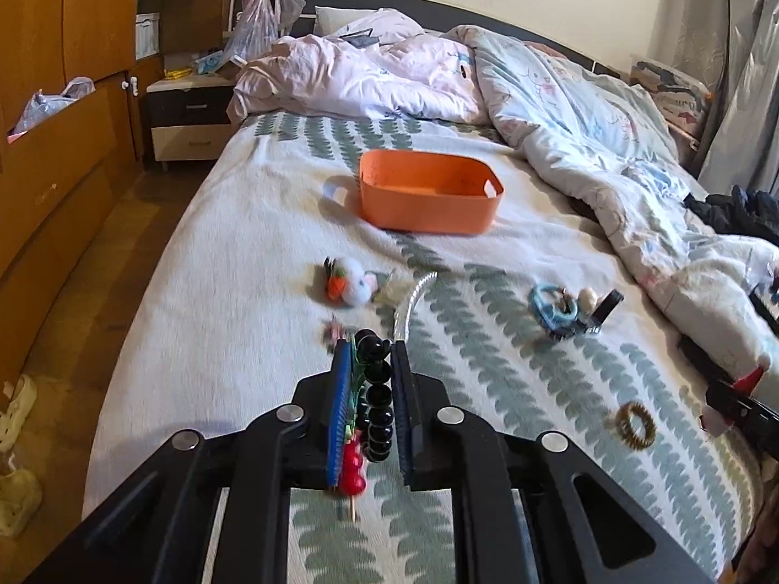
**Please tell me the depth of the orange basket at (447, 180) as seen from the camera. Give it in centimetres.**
53.8

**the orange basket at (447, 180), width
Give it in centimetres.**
18.2

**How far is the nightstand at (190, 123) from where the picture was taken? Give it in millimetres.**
1215

